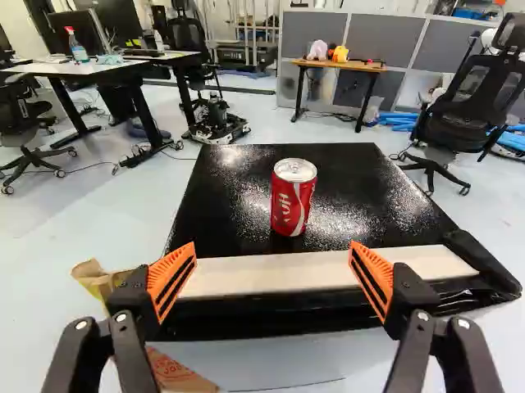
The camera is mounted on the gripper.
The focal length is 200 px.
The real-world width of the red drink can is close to 5.7 cm.
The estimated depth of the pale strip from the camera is 25.4 cm.
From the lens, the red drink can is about 24.6 cm away.
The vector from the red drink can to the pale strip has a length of 9.9 cm.
